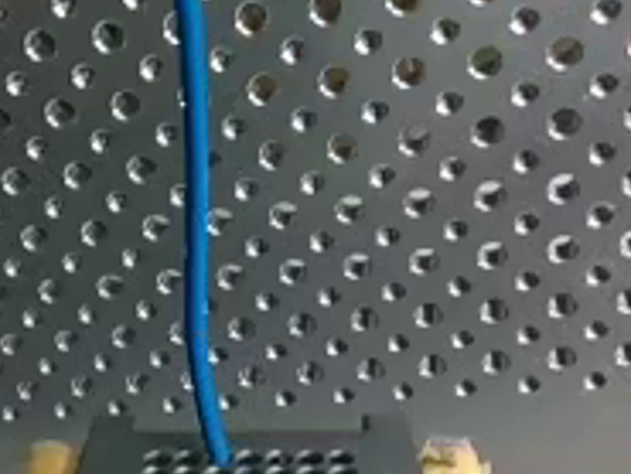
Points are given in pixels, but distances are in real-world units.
Work out how far the point at (301, 472) is from the point at (424, 318). Answer: 22.3 cm
From where this photo was taken, how far away is the point at (424, 318)? Answer: 33.0 cm
Depth estimate for the point at (472, 90), please. Answer: 28.9 cm
Depth of the point at (622, 35) from the viewer? Answer: 27.9 cm
Estimate the camera's range to the point at (489, 305). Answer: 32.8 cm
Are the camera and the point at (533, 46) less than 10 cm apart? Answer: no
Calculate the distance from the point at (489, 305) to the point at (533, 46). Answer: 8.5 cm
Check if the point at (301, 472) is closer to camera than the point at (574, 104). Answer: yes
